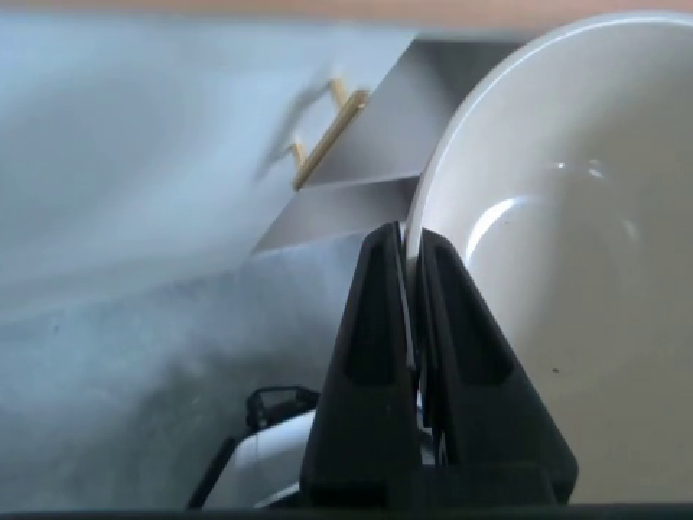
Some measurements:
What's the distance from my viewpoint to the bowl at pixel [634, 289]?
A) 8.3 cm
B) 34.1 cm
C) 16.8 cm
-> C
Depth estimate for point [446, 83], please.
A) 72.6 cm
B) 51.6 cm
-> A
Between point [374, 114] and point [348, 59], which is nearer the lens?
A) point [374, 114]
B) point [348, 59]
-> B
